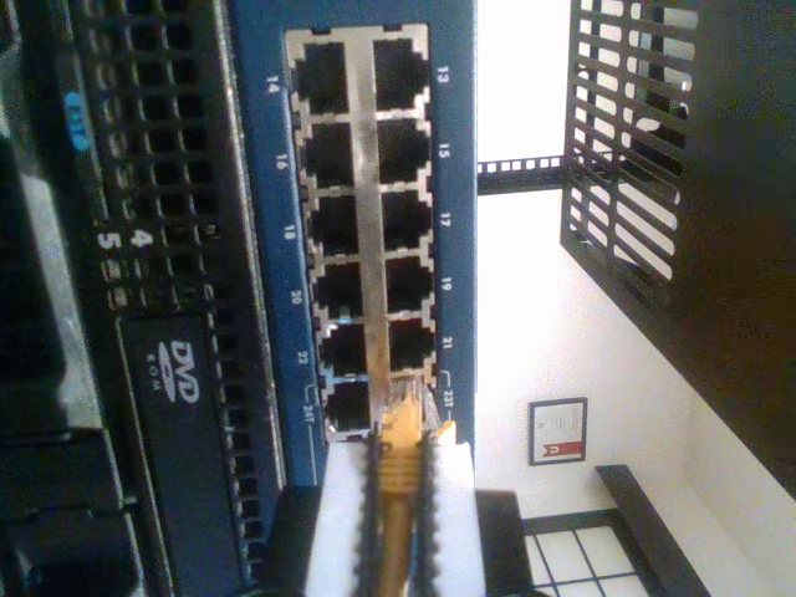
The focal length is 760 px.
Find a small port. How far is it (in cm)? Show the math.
Position in the image: (411, 282)
Endpoints: (408, 257), (411, 309)
Apparent span = √((411 − 408)² + (309 − 257)²) = 52 px
Real span ≈ 1.1 cm
Depth = focal length × real span / apparent span = 760 × 1.1 / 52 = 16.1 cm
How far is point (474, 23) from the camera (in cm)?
13.7
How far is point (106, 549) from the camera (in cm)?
15.9
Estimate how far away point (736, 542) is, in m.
3.184
